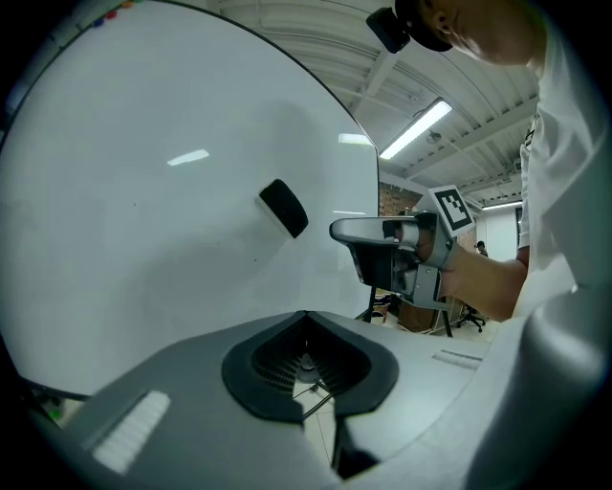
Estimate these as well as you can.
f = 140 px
Seen from the camera, the point at [184, 200] lies at a depth of 16.9 cm.
Seen from the camera, the point at [334, 282] lies at a depth of 45.1 cm.
Comparing the point at [294, 266] with the point at [316, 261], the nearer to the camera is the point at [294, 266].
